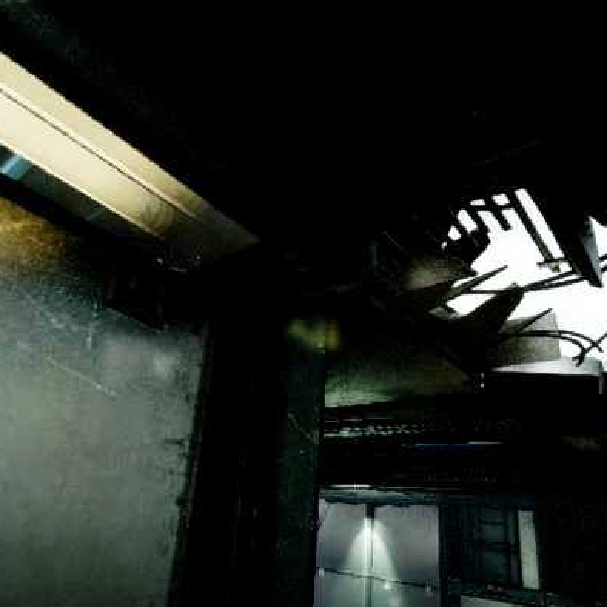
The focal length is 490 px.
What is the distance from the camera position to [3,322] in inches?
31.3

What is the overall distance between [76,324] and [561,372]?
10.6 feet

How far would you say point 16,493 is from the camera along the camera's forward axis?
744 mm

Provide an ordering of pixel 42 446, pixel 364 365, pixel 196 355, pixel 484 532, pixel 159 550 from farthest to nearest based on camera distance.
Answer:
pixel 484 532 → pixel 364 365 → pixel 196 355 → pixel 159 550 → pixel 42 446

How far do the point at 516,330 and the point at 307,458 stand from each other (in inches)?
85.2

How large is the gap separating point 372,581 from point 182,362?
40.2 feet

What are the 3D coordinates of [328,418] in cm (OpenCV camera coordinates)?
(21, 103, 437)

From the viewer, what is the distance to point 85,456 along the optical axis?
2.82ft

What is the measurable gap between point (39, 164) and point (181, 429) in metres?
0.60

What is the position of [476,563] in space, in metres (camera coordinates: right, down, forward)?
(3.55, 5.42, 10.40)

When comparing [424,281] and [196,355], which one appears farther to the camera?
[424,281]

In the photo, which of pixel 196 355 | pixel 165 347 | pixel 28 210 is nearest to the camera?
pixel 28 210

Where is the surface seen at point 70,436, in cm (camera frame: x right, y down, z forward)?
(-43, 24, 84)

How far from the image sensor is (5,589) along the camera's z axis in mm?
696

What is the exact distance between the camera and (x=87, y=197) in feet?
3.05

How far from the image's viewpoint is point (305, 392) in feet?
4.81

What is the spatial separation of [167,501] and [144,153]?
69cm

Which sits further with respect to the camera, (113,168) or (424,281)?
(424,281)

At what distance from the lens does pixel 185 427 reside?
1.07 meters

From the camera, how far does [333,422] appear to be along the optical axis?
15.5 feet

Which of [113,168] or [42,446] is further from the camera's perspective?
[113,168]

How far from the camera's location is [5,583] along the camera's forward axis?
698mm

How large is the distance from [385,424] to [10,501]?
13.0 feet
